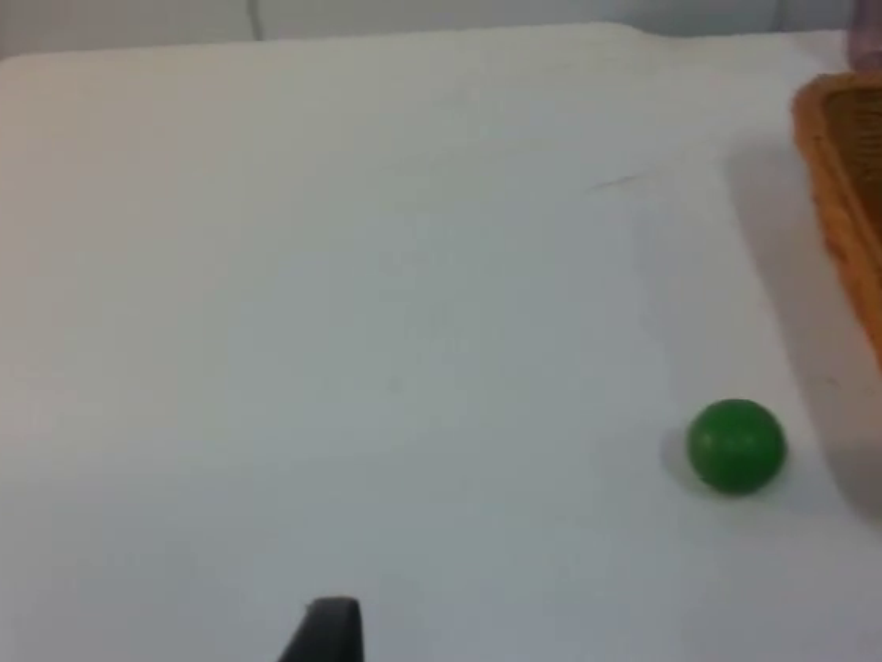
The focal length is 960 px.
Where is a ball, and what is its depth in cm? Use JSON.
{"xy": [736, 448], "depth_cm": 44.0}
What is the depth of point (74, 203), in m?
0.63
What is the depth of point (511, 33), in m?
0.75
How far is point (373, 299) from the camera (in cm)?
56.2
